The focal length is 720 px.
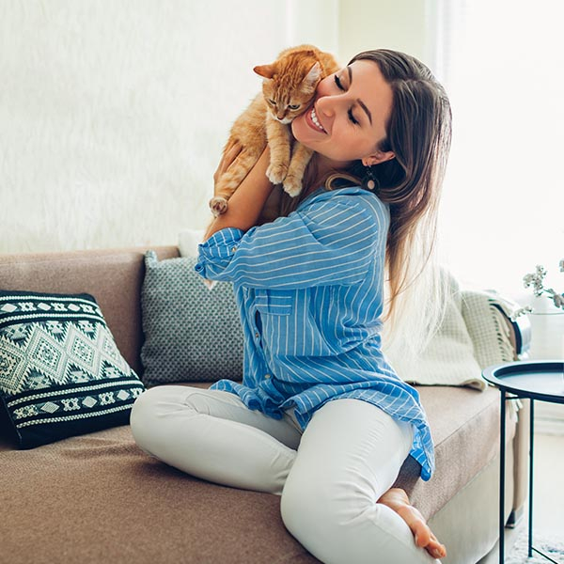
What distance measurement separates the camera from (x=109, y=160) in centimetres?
235

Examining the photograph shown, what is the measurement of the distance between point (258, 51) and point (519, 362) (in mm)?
1862

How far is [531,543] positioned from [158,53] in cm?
200

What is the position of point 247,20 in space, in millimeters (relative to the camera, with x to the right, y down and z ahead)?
(-146, -1114, 3057)

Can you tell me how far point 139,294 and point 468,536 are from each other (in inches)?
44.8

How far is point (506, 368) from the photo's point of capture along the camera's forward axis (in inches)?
76.9

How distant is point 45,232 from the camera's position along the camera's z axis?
2135 millimetres

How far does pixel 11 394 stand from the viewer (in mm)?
1537

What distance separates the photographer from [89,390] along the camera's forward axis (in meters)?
1.64

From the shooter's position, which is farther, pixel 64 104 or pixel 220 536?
pixel 64 104

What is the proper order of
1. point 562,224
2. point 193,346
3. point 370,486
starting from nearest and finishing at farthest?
point 370,486, point 193,346, point 562,224

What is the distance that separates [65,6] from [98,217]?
0.64 metres

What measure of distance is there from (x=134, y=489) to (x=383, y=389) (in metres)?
0.48

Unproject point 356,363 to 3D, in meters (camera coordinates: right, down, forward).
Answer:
(0.14, 0.15, 1.36)

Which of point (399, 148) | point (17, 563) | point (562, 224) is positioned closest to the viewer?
point (17, 563)

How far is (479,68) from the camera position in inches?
132

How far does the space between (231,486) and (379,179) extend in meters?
0.67

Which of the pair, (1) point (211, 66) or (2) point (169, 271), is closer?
(2) point (169, 271)

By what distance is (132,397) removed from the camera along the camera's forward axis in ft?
5.65

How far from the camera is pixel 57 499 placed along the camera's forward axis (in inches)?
46.2

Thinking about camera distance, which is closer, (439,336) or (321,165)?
(321,165)

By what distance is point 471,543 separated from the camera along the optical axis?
1.86 metres

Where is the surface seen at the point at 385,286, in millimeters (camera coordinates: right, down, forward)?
(230, 9, 1593)
